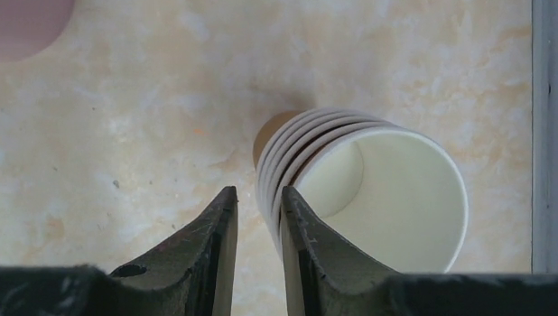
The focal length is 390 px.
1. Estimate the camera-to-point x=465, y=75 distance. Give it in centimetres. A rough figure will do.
Close to 35 centimetres.
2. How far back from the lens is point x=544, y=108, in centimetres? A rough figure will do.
38 centimetres from the camera.
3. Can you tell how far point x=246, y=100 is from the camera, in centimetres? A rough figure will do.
The depth is 31 centimetres.
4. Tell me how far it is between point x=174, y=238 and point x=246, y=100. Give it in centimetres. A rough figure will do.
Just about 22 centimetres.
